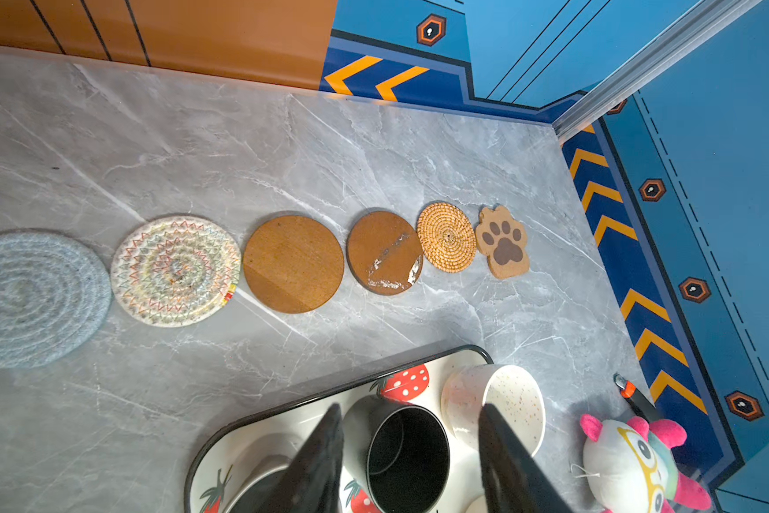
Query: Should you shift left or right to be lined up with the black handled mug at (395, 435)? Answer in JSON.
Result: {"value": "left"}
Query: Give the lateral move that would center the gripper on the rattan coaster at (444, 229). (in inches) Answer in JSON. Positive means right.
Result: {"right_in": 2.2}
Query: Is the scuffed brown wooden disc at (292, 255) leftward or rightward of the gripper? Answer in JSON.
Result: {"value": "left"}
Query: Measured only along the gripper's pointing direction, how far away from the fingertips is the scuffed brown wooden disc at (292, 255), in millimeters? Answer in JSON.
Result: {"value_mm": 246}
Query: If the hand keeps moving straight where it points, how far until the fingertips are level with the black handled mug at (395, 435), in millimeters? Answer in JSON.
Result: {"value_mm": 157}
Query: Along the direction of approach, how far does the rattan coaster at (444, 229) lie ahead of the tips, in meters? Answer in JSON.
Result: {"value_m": 0.367}
